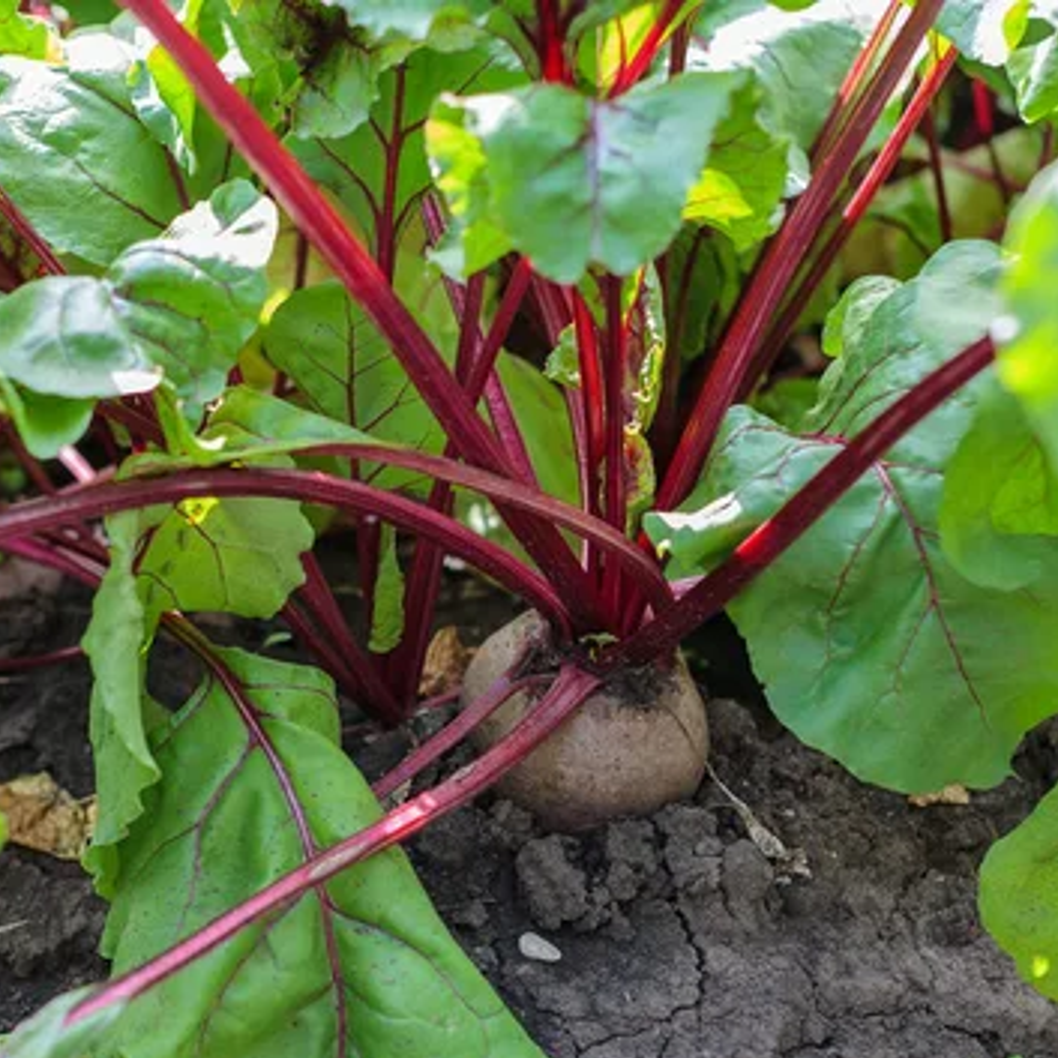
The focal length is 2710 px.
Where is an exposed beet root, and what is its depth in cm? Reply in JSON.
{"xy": [597, 738], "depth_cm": 78.9}
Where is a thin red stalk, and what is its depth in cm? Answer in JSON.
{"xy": [175, 493], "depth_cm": 69.6}
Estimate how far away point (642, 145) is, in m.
0.640
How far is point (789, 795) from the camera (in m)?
0.825
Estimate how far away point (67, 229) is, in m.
0.777
